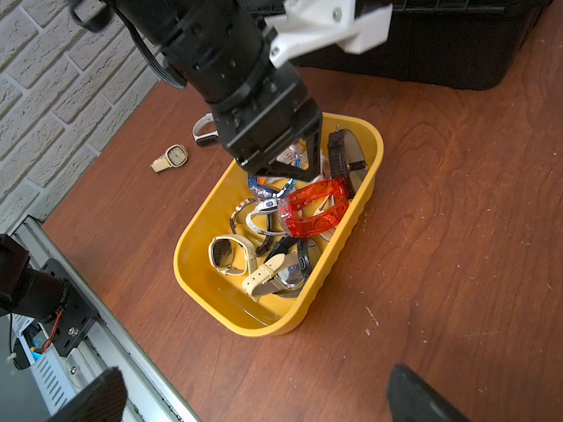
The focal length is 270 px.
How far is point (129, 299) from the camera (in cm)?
38.7
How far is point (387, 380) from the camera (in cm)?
23.3
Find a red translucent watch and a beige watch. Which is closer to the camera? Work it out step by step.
Red translucent watch: at (300, 227), depth ≈ 27.5 cm
Beige watch: at (173, 159), depth ≈ 48.2 cm
Compare the depths: 27.5 < 48.2
Closer: red translucent watch
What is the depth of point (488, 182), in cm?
27.5
